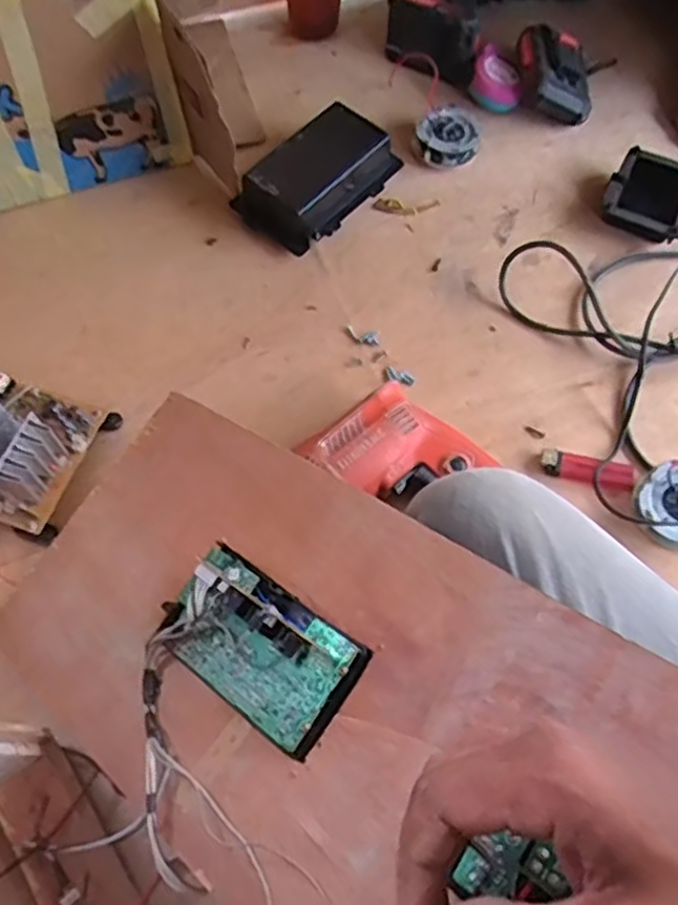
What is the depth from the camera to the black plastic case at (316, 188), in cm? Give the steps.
Edge pixels: (257, 231), (377, 126)
Real span across the view: about 16.6 cm
Span in pixels = sqrt((377 - 257)^2 + (231 - 126)^2) = 159 px
Focal length: about 710 px
Depth = focal length * real span / span in pixels = 710 * 16.6 / 159 = 74.1 cm
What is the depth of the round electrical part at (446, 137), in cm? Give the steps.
Edge pixels: (414, 137), (479, 137)
Real span across the view: about 7.2 cm
Span in pixels = 479 - 414 = 65 px
Depth = focal length * real span / span in pixels = 710 * 7.2 / 65 = 78.6 cm
